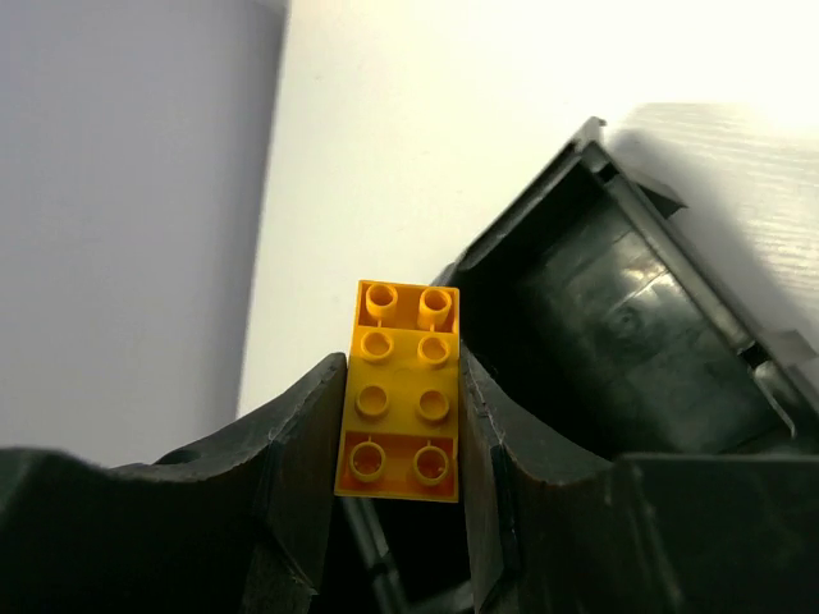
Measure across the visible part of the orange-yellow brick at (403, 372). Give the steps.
Physical span: about 6.2 cm
Endpoints: (396, 498), (409, 285)
Span in the image = sqrt((409 - 396)^2 + (498 - 285)^2) = 213 px
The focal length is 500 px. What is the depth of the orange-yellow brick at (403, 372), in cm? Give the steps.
Depth = focal length * physical span / span in the image = 500 * 6.2 / 213 = 14.6 cm
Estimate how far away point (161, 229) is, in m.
0.531
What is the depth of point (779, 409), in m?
0.166
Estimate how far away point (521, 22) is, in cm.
32.4
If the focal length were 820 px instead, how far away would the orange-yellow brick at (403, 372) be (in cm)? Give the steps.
Depth = focal length * physical span / span in the image = 820 * 6.2 / 213 = 23.9 cm
